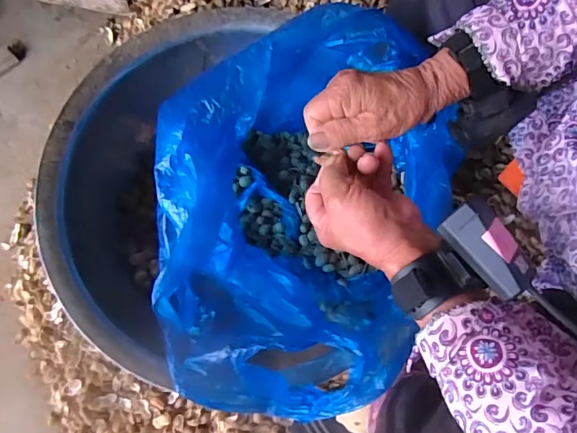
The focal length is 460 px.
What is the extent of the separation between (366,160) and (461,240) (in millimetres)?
105

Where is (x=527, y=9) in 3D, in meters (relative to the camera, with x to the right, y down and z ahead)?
(0.186, -0.161, 0.340)

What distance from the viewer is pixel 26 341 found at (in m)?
0.78

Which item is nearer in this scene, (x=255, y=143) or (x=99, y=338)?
(x=99, y=338)

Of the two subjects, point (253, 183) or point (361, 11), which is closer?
point (361, 11)

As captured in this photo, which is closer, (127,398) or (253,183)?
(253,183)

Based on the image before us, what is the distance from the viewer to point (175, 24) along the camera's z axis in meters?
0.58

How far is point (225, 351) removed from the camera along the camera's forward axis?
0.41 metres

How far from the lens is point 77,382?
72.1 centimetres

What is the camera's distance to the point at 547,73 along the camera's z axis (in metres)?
0.37

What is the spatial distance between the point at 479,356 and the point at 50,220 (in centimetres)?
47.1

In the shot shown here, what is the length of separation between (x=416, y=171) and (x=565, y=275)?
7.70 inches

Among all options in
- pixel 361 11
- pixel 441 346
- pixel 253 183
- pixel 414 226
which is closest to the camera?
pixel 441 346

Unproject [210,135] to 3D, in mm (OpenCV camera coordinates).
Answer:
(-72, -77, 439)

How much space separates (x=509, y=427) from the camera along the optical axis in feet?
0.84

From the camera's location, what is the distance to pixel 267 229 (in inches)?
23.19

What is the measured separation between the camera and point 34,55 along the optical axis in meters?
0.93

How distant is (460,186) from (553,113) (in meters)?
0.24

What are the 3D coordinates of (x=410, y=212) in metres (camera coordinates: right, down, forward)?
(0.095, -0.004, 0.346)

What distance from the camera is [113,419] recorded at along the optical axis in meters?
0.72

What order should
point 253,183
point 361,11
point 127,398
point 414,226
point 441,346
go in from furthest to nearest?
point 127,398
point 253,183
point 361,11
point 414,226
point 441,346

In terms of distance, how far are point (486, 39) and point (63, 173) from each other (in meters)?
0.48

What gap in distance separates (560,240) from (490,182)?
34.3 centimetres
